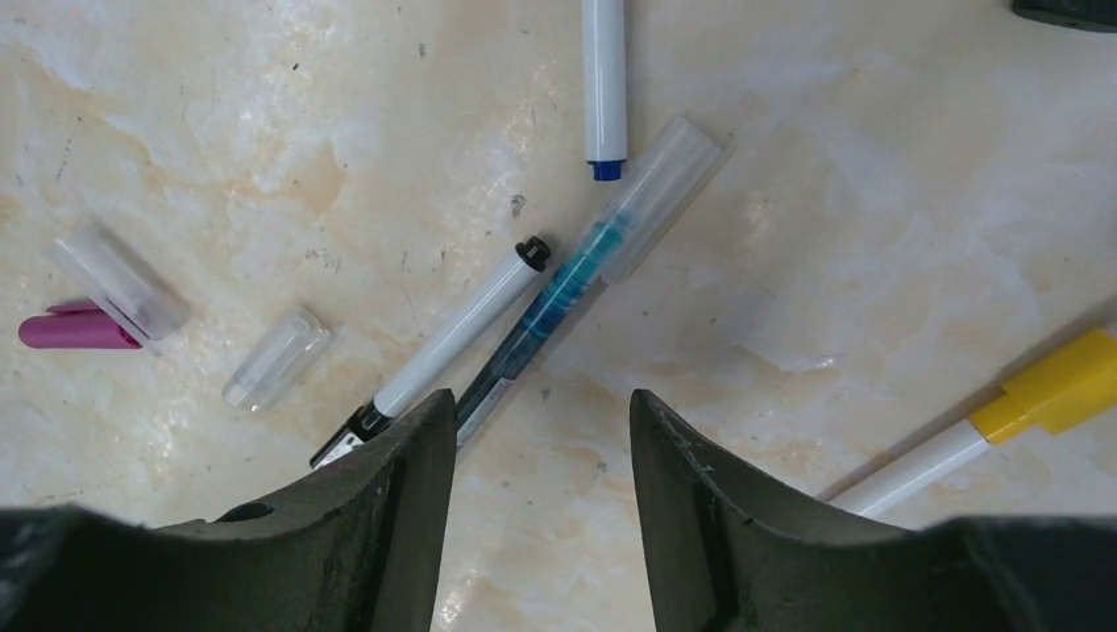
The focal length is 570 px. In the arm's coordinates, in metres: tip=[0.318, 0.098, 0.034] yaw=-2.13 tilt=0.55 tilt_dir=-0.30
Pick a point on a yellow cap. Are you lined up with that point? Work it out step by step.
Yellow cap: at (1064, 391)
Where the gripper would land: (555, 368)
Error right in the picture: about 0.124 m
Error up in the picture: about 0.009 m (measured in the arm's xy plane; from this camera angle, the point appears below the landing spot)
Picture right, in the arm's axes = (cos(yaw), sin(yaw)) = (cos(-2.13), sin(-2.13)) = (-0.531, -0.848)
Picture up, in the arm's axes = (-sin(yaw), cos(yaw)) = (0.848, -0.531)
Move = error right * picture right + error up * picture up = 0.124 * (-0.531, -0.848) + 0.009 * (0.848, -0.531) = (-0.058, -0.110) m
Target = tip + move = (0.318, 0.098) + (-0.058, -0.110) = (0.260, -0.012) m
Length of the move = sqrt((-0.058)^2 + (-0.110)^2) = 0.124 m
Lined up (within 0.02 m)? 0.124 >= 0.02, so no
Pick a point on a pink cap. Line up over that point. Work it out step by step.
Pink cap: at (79, 328)
Where the gripper would land: (555, 368)
Error right in the picture: about -0.152 m
Error up in the picture: about 0.006 m
Picture right, in the arm's axes = (cos(yaw), sin(yaw)) = (cos(-2.13), sin(-2.13)) = (-0.531, -0.848)
Picture up, in the arm's axes = (-sin(yaw), cos(yaw)) = (0.848, -0.531)
Move = error right * picture right + error up * picture up = -0.152 * (-0.531, -0.848) + 0.006 * (0.848, -0.531) = (0.086, 0.126) m
Target = tip + move = (0.318, 0.098) + (0.086, 0.126) = (0.404, 0.224) m
Length of the move = sqrt(0.086^2 + 0.126^2) = 0.153 m
Lined up before moving (within 0.02 m)? 0.153 >= 0.02, so no
